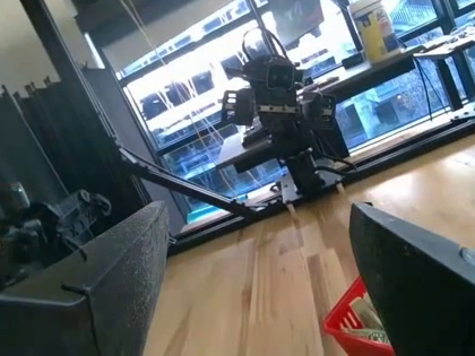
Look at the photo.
The gap from the gripper tips to the small square red plastic bin at (342, 318) is around 26.9 centimeters.
